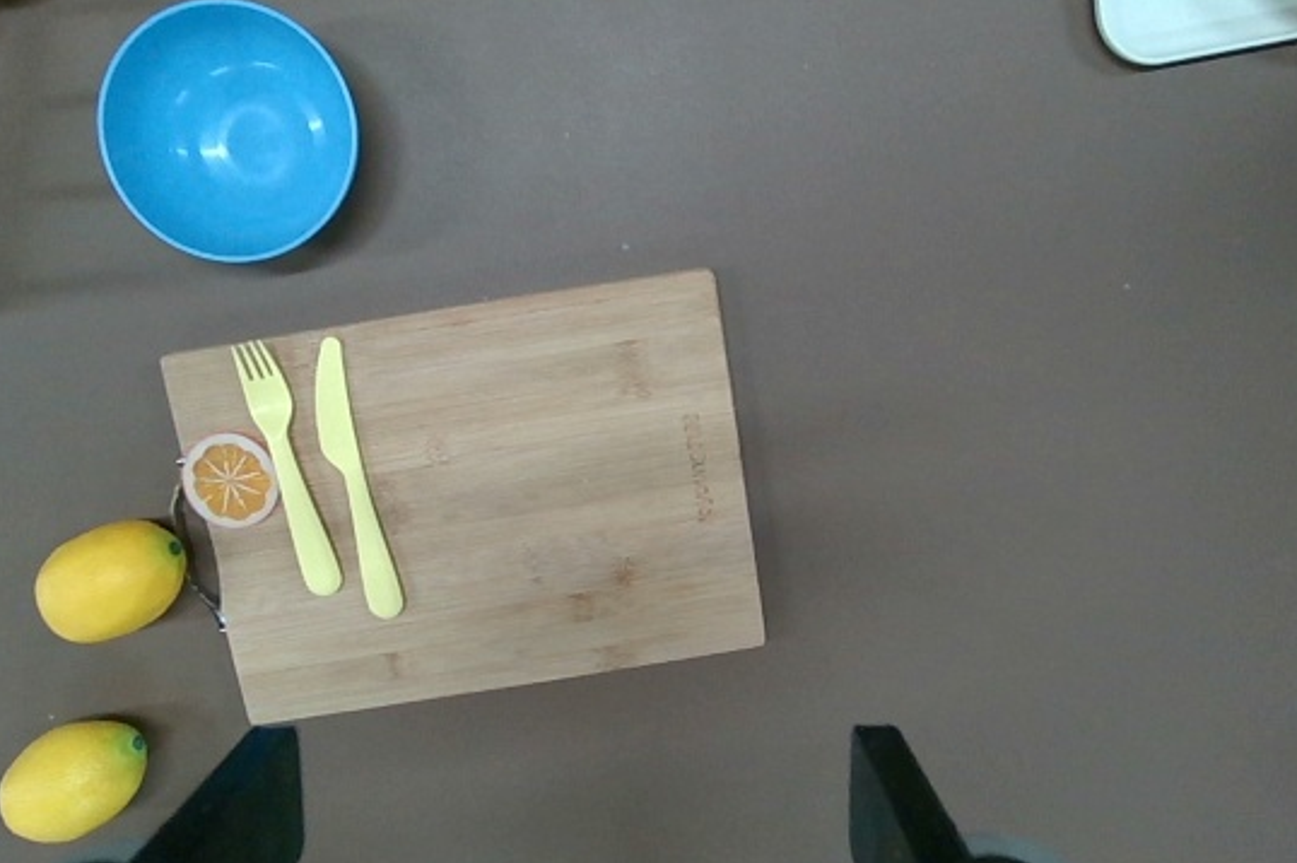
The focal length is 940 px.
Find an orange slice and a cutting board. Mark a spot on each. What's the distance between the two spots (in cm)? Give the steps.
Orange slice: at (225, 473), depth: about 55.2 cm
Cutting board: at (550, 449), depth: about 56.0 cm
Gap in the image plane: about 19.3 cm
Depth gap = 56.0 - 55.2 = 0.8 cm
Total distance = sqrt(gap in the image plane^2 + depth gap^2) = sqrt(19.3^2 + 0.8^2) = 19.3 cm
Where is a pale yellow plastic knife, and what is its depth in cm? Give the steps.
Position in the image: (331, 396)
Edge pixels: (320, 350), (386, 619)
Size in the image = sqrt((386 - 320)^2 + (619 - 350)^2) = 277 px
True size: about 16.8 cm
Distance from the camera = focal length * true size / size in the image = 940 * 16.8 / 277 = 57.0 cm
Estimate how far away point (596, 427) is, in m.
0.559
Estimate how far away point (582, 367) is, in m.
0.553
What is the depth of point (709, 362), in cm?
55.5
